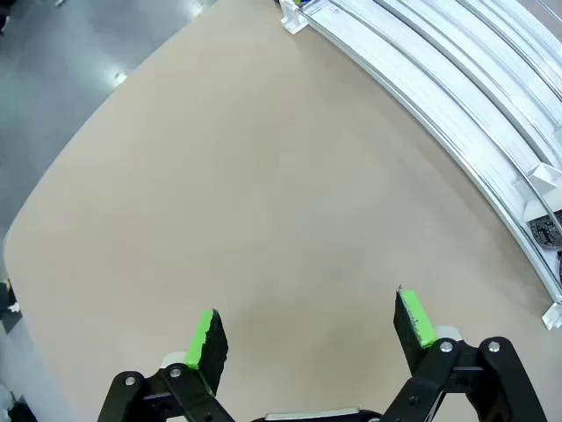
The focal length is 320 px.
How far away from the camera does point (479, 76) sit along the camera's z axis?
0.226m

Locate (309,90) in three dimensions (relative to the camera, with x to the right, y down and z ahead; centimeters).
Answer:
(2.5, -10.8, 26.1)

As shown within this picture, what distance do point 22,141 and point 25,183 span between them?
324mm

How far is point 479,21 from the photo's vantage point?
0.752ft

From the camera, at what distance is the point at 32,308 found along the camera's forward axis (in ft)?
1.006

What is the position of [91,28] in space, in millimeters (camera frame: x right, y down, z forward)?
(-1218, -1201, 1542)

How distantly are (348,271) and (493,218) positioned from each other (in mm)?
129

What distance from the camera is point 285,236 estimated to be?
252 millimetres

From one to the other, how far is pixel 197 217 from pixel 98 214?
0.388 feet

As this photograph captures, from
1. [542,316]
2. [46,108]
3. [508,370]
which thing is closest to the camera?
[508,370]

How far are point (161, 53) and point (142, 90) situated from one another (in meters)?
0.047

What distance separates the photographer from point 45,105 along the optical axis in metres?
1.529

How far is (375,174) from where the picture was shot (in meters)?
0.242

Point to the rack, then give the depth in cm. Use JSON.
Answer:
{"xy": [457, 98], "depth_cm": 22.6}

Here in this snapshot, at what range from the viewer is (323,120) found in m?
0.255

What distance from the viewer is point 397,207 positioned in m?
0.236

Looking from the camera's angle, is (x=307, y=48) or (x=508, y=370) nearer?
(x=508, y=370)

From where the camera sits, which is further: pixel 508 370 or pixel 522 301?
pixel 522 301
